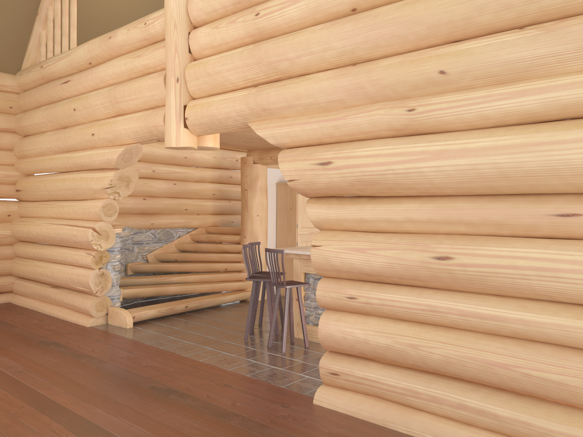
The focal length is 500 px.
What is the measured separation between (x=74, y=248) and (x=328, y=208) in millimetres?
5262

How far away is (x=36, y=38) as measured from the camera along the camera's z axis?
30.9 ft

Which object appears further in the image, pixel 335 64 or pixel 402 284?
pixel 335 64

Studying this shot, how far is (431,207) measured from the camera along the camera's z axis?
4169 mm

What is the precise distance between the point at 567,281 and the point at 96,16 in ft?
31.9

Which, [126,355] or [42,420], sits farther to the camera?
[126,355]

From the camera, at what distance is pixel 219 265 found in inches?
395

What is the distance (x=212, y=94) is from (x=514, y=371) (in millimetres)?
4393

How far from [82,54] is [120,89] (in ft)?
4.71

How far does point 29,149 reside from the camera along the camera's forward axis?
364 inches

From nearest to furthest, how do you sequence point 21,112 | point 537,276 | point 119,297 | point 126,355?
point 537,276 < point 126,355 < point 119,297 < point 21,112

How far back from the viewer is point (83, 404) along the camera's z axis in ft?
15.3

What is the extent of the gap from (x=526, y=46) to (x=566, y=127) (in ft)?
2.11

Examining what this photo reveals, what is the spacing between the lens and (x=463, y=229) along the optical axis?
4018mm

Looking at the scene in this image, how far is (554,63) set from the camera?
3497mm

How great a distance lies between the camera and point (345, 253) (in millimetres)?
4588

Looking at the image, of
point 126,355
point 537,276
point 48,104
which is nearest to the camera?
point 537,276

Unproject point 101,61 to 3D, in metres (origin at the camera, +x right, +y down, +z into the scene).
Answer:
(-2.94, -2.44, 7.83)

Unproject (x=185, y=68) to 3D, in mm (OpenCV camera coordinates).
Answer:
(-1292, -1836, 6179)

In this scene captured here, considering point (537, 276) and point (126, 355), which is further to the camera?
point (126, 355)

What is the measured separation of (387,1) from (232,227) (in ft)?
22.3

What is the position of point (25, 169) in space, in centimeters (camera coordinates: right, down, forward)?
(-500, -93, 951)

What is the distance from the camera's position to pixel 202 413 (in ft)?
14.7
